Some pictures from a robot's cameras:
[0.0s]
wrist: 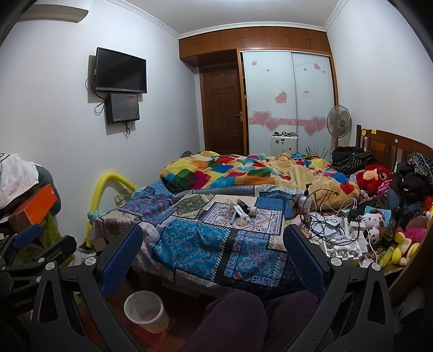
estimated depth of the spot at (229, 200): 0.8 m
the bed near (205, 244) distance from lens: 0.5 m
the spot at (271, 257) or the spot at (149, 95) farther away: the spot at (149, 95)
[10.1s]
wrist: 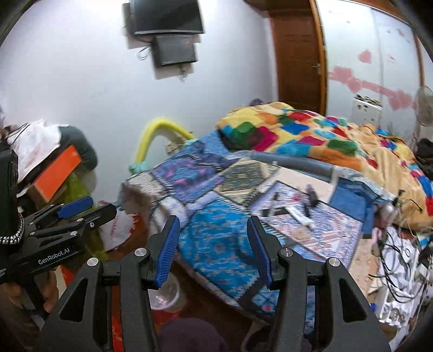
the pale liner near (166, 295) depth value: 0.6 m
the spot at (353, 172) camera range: 0.4 m
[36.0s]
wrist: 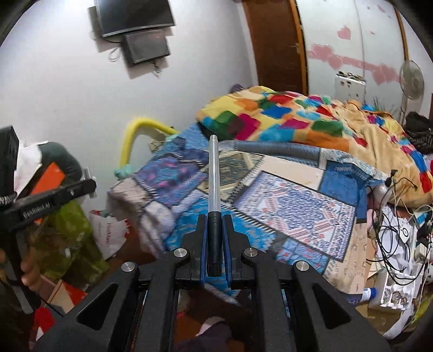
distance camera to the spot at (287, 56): 1.9 m
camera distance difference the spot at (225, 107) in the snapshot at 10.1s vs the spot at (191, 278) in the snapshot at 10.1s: 1.1 m
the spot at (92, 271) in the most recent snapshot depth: 0.7 m
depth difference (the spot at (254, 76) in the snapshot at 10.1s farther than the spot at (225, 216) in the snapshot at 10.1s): 1.6 m
